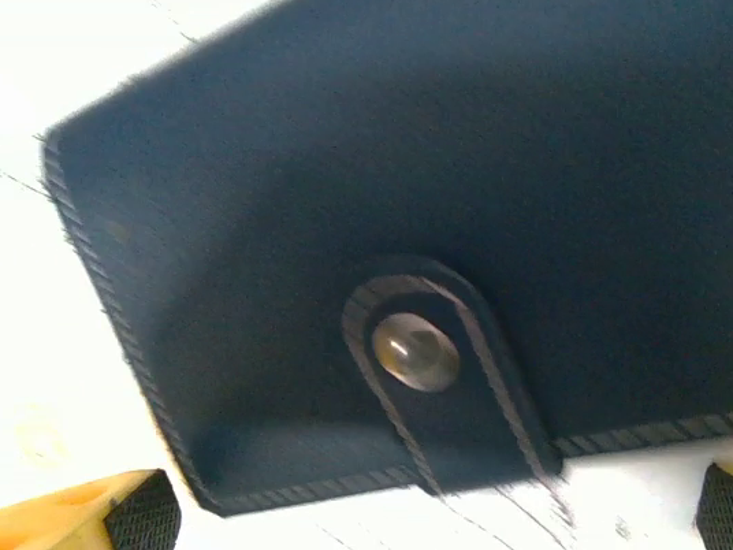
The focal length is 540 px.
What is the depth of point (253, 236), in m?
0.085
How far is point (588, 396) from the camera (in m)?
0.078
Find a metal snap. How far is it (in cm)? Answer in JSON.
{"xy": [413, 349], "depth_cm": 8.1}
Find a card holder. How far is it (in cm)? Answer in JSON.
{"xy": [445, 205], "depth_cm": 7.6}
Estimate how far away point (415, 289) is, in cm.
7.9
